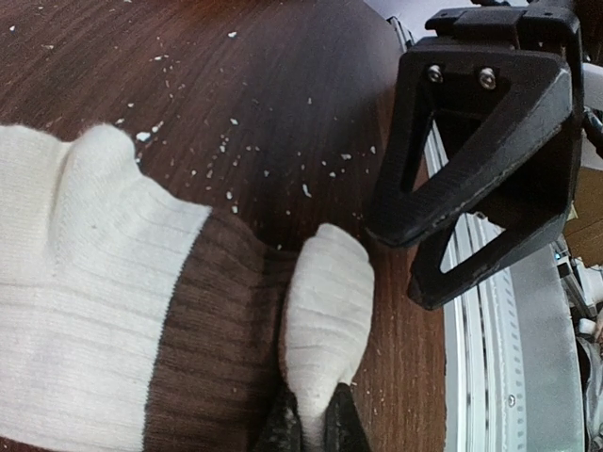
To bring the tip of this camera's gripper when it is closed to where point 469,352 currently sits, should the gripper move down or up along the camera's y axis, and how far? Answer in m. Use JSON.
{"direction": "down", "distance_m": 0.026}

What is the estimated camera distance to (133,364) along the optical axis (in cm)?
6.9

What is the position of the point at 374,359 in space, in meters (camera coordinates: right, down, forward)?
(0.028, 0.055, 0.130)

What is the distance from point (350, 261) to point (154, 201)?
68mm

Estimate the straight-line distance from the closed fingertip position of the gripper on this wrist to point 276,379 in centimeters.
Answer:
1.3

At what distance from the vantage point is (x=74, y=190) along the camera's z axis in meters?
0.072

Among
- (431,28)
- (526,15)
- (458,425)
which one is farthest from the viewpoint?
(458,425)

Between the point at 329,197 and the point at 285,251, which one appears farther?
the point at 329,197

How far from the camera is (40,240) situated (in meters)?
0.063

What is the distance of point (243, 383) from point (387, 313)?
83 millimetres

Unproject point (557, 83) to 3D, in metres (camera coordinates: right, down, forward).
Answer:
(0.071, -0.043, 0.064)

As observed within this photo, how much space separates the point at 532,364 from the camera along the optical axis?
0.248 meters

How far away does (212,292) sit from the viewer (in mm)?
92

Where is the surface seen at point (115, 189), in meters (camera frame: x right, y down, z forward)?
(-0.058, -0.013, 0.082)

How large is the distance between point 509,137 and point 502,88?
2.2 cm

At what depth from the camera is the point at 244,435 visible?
0.267 feet

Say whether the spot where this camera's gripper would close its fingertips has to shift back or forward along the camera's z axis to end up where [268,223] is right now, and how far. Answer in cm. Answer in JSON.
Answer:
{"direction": "forward", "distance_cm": 3.1}

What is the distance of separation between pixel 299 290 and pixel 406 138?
0.199ft

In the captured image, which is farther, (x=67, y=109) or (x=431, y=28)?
(x=431, y=28)

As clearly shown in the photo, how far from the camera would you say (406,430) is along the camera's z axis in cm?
12.5

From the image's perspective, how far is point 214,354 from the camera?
8.5 centimetres

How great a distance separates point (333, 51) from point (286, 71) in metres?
0.083

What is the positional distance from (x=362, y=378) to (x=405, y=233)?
7.0 centimetres

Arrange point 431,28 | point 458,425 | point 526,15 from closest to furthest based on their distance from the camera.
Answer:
point 526,15, point 431,28, point 458,425

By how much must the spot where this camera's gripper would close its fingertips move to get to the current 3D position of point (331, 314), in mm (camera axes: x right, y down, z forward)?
(5, -28, 2)

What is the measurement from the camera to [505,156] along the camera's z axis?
76mm

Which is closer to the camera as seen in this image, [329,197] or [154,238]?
[154,238]
